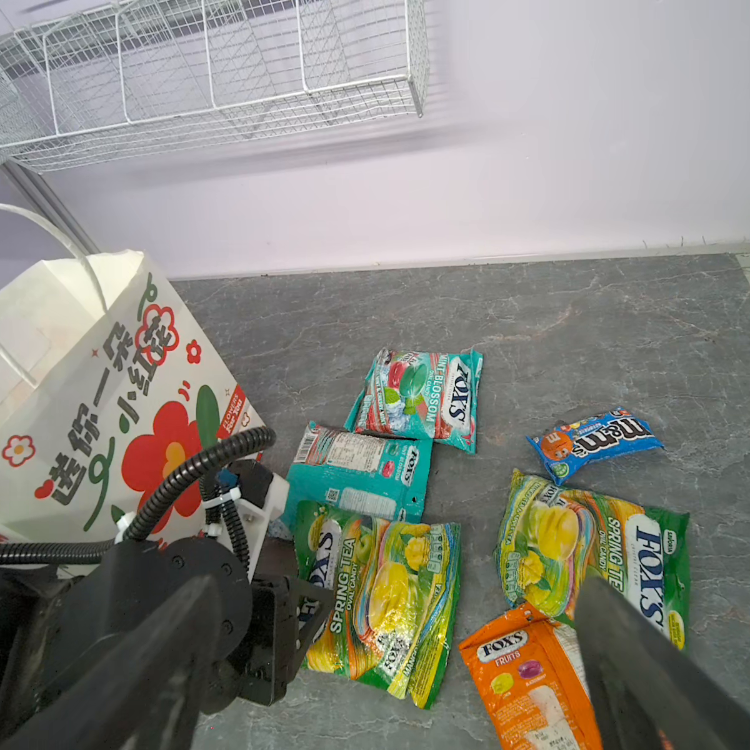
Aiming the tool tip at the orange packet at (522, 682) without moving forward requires 3.8 inches right and 10.0 inches down.
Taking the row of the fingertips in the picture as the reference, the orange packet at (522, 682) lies below it.
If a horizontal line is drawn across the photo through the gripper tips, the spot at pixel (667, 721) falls below it.
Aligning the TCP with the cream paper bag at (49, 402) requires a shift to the left.
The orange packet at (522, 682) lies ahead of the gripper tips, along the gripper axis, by 4.6 inches.
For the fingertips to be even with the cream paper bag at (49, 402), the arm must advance 6.8 inches.
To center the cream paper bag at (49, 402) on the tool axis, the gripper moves 8.7 inches left and 2.2 inches down.
